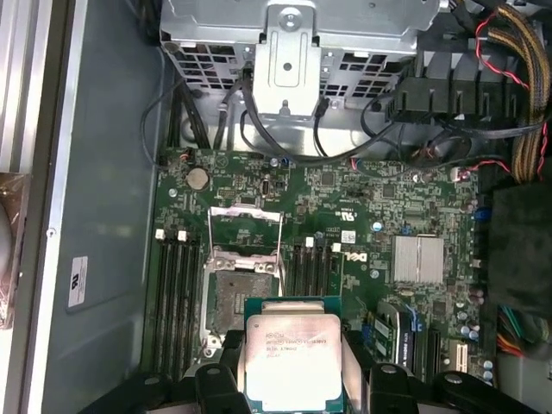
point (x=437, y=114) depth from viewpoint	25.8 cm
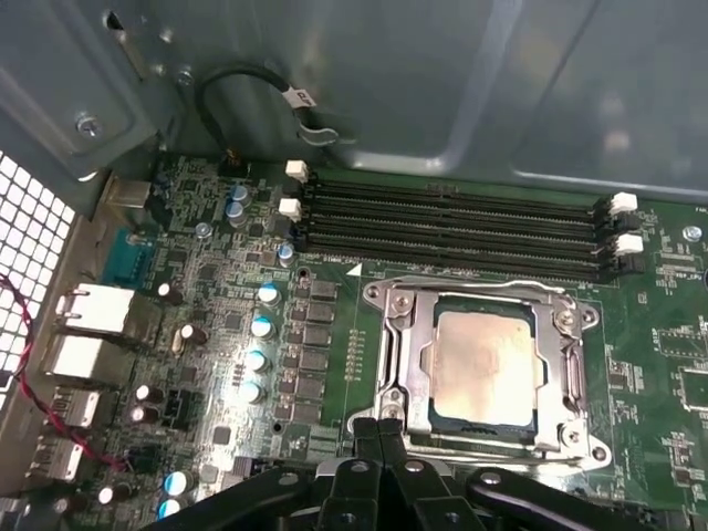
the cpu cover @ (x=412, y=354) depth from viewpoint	17.9 cm
